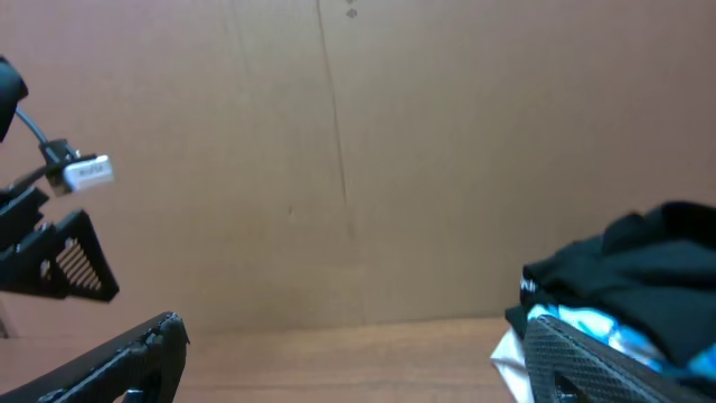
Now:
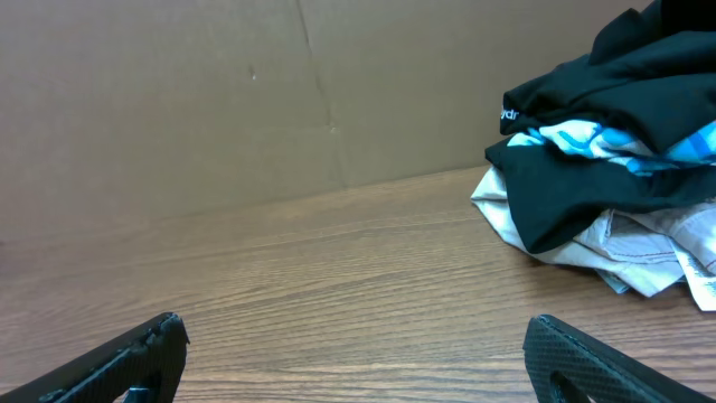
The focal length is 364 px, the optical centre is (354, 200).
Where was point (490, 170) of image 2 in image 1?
[510, 332]
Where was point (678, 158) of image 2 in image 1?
[699, 371]
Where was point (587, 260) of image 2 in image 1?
out of view
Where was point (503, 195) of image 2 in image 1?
[523, 364]
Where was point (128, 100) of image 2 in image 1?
[175, 222]
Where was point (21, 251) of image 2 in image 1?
[34, 351]
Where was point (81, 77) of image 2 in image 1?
[140, 199]
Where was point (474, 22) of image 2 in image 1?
[494, 191]
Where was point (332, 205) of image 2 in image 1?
[351, 344]
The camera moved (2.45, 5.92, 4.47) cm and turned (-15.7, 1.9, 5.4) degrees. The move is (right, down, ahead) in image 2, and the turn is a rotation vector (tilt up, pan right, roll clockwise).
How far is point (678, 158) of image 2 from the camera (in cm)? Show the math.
Match in image 1: (699, 371)
Lens distortion: small
With the camera's turn undone = (699, 371) rotated by (15.7, -1.9, -5.4) degrees = (662, 229)
Disparity in y = 229 - 158 = 71 px
Pixels from centre = 229 - 200 = 29 px
Depth = (focal length * move down - pixels from centre * move ahead) / disparity = (364 * 5.92 - 29 * 4.47) / 71 = (2154.88 - 129.63) / 71 = 2025.25 / 71 = 28.5 cm
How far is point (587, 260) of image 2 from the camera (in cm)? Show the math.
Match in image 1: out of view, so can't triangulate
Estimated depth ~ 31.2 cm
